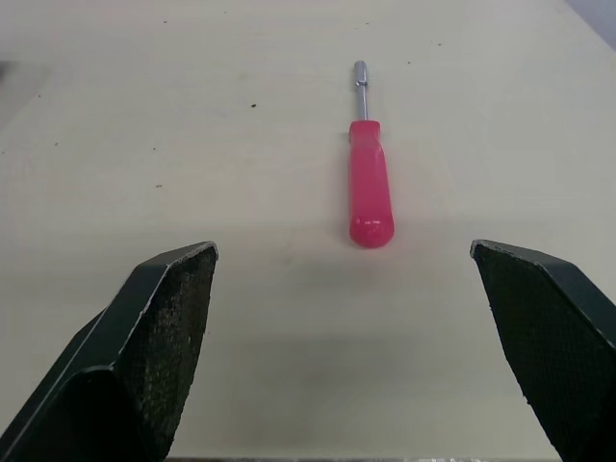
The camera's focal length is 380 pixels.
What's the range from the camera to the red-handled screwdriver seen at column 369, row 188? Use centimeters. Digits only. 18.6
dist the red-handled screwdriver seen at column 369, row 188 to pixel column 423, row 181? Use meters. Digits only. 0.032
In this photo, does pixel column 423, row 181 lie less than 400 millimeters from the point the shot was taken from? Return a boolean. true
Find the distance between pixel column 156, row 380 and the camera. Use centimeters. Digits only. 6.5
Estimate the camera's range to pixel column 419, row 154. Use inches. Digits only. 8.3
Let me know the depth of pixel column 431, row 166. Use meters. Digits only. 0.203
